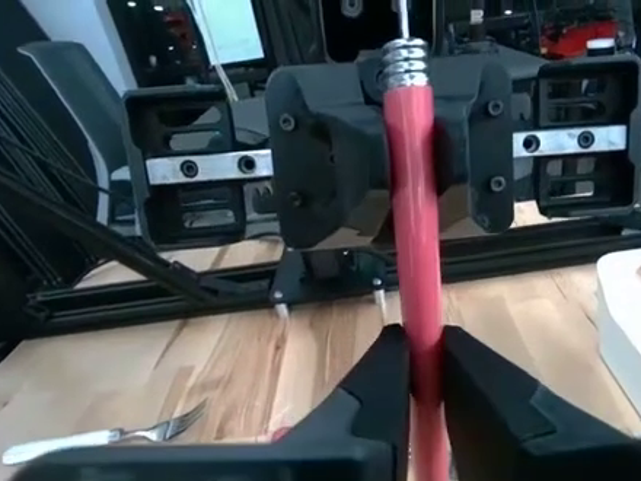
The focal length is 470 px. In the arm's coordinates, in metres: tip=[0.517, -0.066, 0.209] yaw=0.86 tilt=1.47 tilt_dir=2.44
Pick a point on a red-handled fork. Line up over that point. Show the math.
Red-handled fork: pixel (410, 219)
Going straight down, the gripper lands at: (430, 342)
Error right in the picture ~ -0.002 m
Error up in the picture ~ 0.001 m
Picture right, in the arm's axes = (cos(yaw), sin(yaw)) = (cos(0.86), sin(0.86)) = (0.652, 0.758)
Picture up, in the arm's axes = (-sin(yaw), cos(yaw)) = (-0.758, 0.652)
Move = error right * picture right + error up * picture up = -0.002 * (0.652, 0.758) + 0.001 * (-0.758, 0.652) = (-0.002, -0.001) m
New position = tip + move = (0.517, -0.066) + (-0.002, -0.001) = (0.515, -0.067) m
Length of the move = sqrt((-0.002)**2 + (-0.001)**2) = 0.002 m
Lined up before the move (within 0.02 m)? 0.002 < 0.02, so yes
